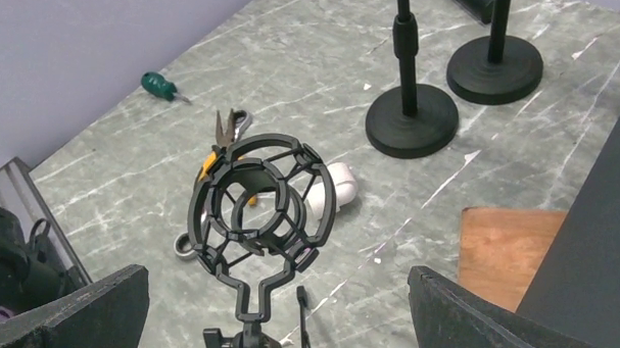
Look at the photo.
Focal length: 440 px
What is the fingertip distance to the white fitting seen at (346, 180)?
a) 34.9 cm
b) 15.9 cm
a) 34.9 cm
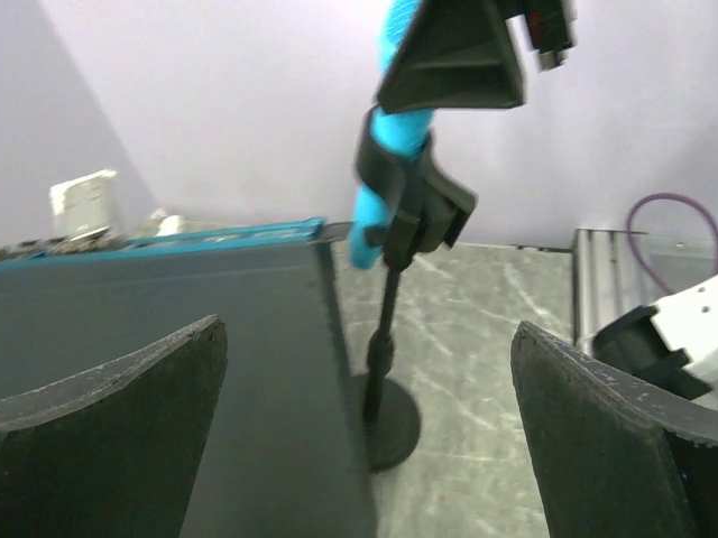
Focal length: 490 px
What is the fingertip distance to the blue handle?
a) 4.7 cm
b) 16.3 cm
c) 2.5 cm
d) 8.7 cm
b) 16.3 cm
